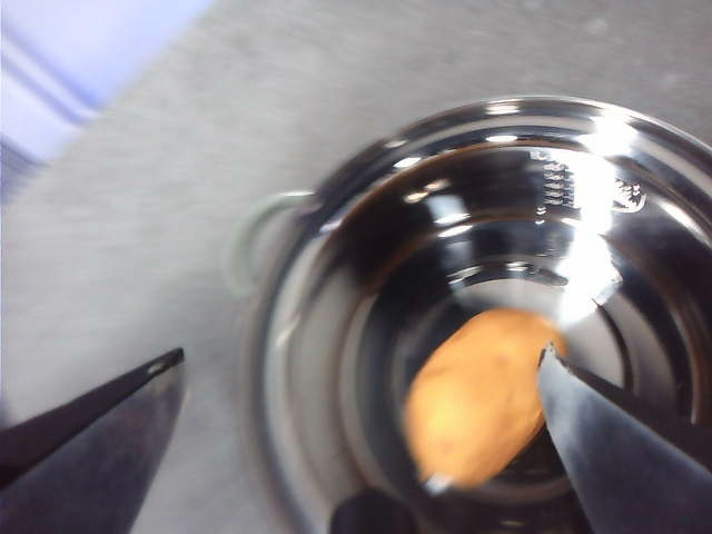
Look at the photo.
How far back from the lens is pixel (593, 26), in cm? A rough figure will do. 41 cm
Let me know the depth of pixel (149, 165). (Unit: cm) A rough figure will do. 52 cm
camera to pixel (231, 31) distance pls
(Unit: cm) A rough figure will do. 57 cm
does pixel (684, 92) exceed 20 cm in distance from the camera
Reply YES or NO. YES
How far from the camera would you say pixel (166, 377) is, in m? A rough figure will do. 0.11 m
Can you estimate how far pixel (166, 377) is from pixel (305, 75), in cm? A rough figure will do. 44 cm
